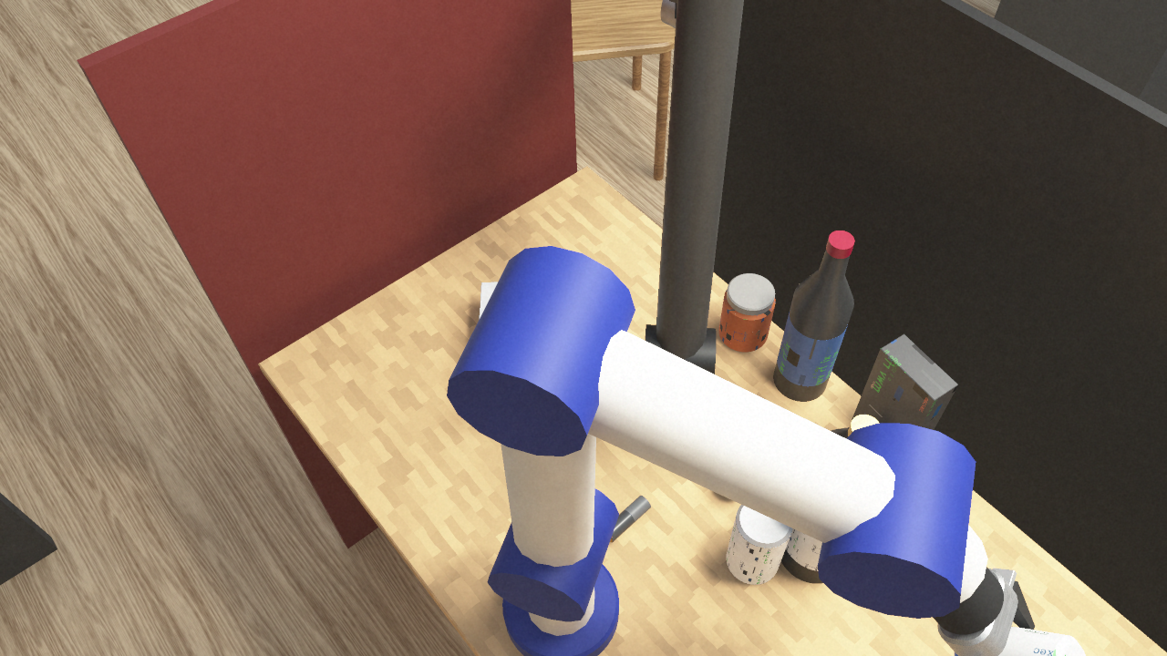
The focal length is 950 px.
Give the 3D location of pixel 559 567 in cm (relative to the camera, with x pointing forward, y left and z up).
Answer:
(95.0, 2.4, -23.9)

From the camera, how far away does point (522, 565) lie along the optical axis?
0.948 meters

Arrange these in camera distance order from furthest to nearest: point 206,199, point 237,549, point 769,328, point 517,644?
1. point 237,549
2. point 769,328
3. point 206,199
4. point 517,644

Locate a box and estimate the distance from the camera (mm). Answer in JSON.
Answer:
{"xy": [905, 387], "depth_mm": 1174}

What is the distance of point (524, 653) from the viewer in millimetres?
1127

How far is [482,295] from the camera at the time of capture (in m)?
1.402

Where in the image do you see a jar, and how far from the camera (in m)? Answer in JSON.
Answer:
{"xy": [747, 312], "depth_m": 1.316}

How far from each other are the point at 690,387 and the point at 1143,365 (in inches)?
37.01

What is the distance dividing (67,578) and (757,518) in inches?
62.30

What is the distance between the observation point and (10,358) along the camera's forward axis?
2.323 m

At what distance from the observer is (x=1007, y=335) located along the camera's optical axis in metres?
1.501

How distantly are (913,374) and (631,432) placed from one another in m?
0.592

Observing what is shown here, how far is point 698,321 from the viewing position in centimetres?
112.5

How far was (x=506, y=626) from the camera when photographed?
3.713ft

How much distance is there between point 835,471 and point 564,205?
3.086 ft

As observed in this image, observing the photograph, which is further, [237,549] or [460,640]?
[237,549]

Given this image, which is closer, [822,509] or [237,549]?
[822,509]

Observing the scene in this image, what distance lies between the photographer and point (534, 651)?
1.110 meters

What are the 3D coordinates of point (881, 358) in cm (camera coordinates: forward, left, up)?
(119.0, -37.2, -3.8)
